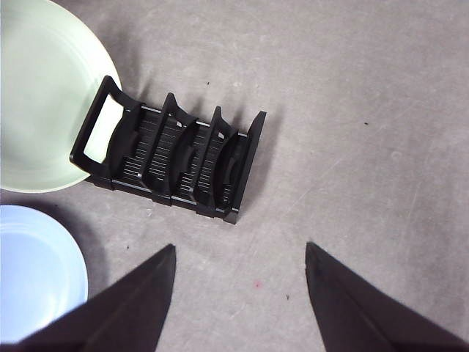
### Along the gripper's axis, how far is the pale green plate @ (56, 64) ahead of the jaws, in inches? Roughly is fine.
12

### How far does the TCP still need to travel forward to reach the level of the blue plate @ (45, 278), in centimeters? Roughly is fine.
20

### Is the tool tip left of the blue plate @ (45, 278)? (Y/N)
N

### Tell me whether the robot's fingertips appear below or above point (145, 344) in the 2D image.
above

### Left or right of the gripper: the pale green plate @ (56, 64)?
left

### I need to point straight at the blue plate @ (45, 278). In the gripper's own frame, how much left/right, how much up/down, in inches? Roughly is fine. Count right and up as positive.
-9, -7

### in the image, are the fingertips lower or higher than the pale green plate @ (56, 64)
lower

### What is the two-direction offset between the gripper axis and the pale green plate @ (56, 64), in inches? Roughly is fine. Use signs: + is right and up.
-8, 2

